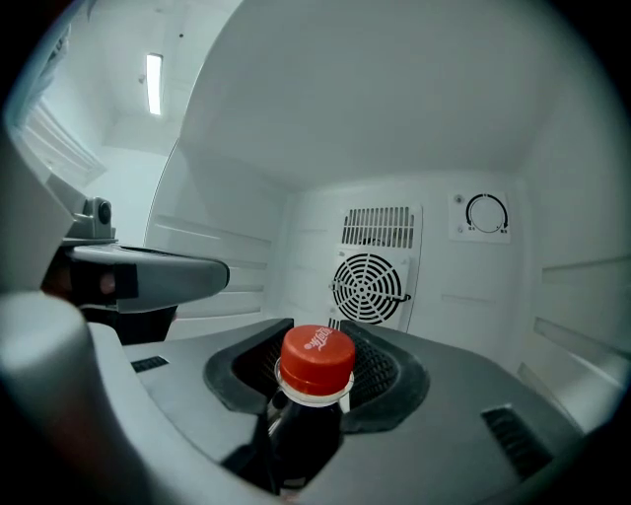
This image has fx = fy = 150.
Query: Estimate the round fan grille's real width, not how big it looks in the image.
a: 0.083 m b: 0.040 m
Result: a
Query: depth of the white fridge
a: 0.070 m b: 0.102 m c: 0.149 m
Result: c
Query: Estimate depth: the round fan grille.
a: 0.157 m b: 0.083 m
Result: a
